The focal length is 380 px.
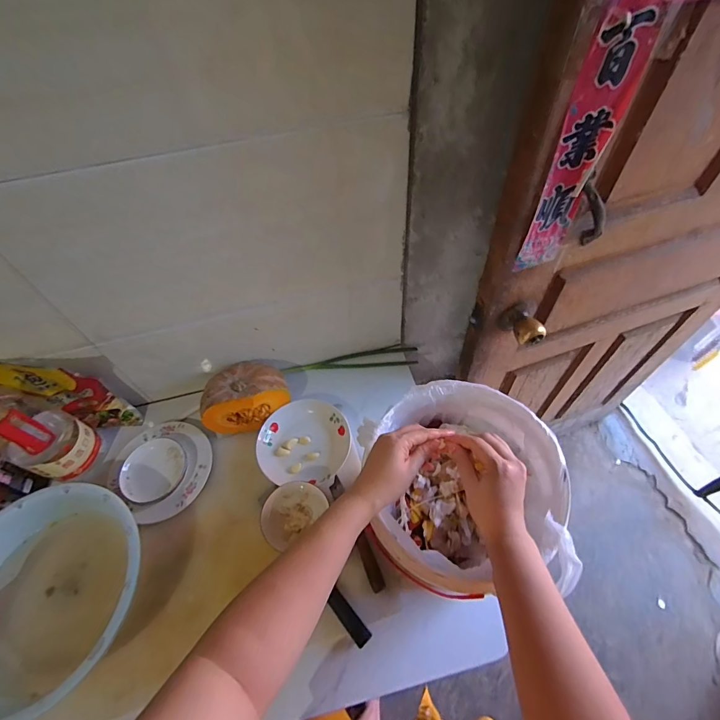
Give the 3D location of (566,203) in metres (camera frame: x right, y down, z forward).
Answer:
(0.285, -0.216, 0.524)

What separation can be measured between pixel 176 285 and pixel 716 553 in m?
1.74

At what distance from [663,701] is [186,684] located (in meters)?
1.36

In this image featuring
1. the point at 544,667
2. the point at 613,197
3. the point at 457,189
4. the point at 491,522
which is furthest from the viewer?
the point at 457,189

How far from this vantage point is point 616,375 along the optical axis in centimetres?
116.6

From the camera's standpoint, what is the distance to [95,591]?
637 millimetres

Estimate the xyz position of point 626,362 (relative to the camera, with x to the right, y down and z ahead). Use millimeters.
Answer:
(778, 8, 1108)

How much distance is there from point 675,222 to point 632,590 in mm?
1123

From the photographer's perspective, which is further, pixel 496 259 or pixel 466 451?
pixel 496 259

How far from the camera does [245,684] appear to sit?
1.078 feet

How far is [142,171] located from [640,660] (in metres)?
1.63

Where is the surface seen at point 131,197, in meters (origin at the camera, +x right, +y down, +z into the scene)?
(-0.314, -0.224, 0.523)

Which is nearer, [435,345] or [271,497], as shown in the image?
[271,497]

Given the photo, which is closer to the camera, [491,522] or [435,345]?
[491,522]

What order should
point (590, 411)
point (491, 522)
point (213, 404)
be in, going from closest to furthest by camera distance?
point (491, 522) < point (213, 404) < point (590, 411)

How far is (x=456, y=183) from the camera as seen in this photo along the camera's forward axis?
0.64 meters

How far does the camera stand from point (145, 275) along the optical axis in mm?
642

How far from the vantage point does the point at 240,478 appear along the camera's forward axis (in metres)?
0.76

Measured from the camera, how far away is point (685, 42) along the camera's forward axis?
39.9 centimetres

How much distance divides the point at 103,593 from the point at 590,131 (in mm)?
975

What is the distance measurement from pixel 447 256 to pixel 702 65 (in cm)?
42.2

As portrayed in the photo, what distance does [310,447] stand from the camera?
0.77 metres

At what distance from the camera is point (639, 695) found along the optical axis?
3.379ft
